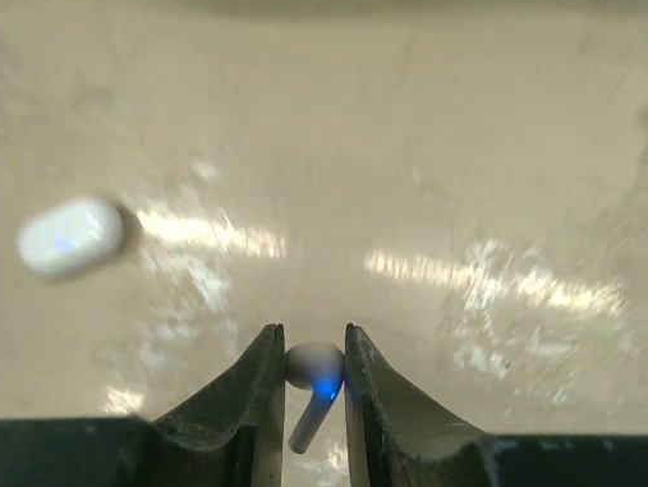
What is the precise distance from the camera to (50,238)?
11.78 inches

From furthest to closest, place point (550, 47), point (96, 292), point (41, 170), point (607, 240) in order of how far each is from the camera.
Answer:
point (41, 170), point (96, 292), point (550, 47), point (607, 240)

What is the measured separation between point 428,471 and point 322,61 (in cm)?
29.9

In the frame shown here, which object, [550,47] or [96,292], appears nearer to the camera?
[550,47]

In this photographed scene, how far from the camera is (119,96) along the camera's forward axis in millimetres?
334

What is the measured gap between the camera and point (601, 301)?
0.871 feet

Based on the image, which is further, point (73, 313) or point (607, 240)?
point (73, 313)

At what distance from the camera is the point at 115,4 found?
34.5cm

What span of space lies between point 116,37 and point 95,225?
134 mm

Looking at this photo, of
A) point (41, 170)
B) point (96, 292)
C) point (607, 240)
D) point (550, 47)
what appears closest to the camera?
point (607, 240)

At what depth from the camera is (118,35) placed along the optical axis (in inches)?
13.44

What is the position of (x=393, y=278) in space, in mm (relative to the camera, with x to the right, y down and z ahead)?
(39, 20, 286)

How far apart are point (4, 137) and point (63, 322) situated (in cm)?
13.7

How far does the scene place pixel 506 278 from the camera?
0.903ft

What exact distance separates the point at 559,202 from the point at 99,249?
26.7 centimetres

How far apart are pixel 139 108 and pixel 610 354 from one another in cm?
31.5

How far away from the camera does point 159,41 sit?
33.5 centimetres

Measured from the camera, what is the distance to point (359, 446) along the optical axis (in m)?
0.09

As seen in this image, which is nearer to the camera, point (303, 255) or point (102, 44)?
point (303, 255)

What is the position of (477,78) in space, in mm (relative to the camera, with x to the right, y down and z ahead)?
(88, -95, 296)

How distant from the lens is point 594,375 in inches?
10.24

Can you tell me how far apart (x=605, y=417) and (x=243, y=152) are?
25.1 centimetres

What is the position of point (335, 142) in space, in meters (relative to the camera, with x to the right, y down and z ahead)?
(0.007, -0.060, 0.304)
